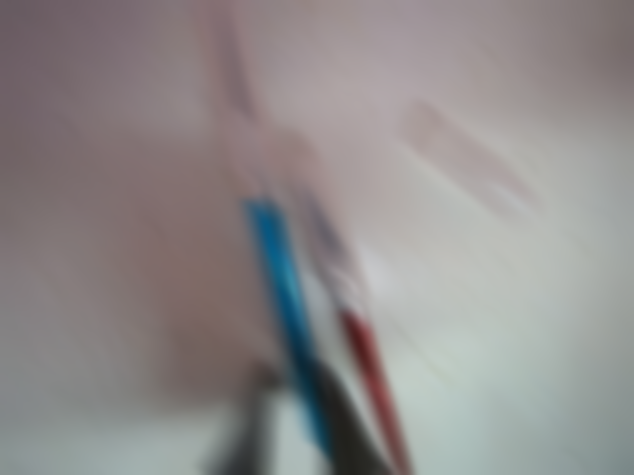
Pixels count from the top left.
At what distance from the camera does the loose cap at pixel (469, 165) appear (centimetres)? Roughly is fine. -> 9 cm
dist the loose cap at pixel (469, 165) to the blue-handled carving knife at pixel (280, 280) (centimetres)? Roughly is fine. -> 7 cm
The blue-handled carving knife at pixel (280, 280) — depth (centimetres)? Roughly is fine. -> 8 cm
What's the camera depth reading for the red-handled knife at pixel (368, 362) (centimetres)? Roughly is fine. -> 10 cm
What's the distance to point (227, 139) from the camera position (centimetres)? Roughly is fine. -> 7 cm
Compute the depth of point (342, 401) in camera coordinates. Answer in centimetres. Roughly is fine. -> 8 cm
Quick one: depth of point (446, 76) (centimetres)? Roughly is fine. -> 8 cm
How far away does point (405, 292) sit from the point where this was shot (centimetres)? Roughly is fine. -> 10 cm
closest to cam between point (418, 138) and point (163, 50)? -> Point (163, 50)
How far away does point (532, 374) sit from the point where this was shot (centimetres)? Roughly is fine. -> 13 cm
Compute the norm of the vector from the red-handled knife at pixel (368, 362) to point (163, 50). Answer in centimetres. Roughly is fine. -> 11 cm
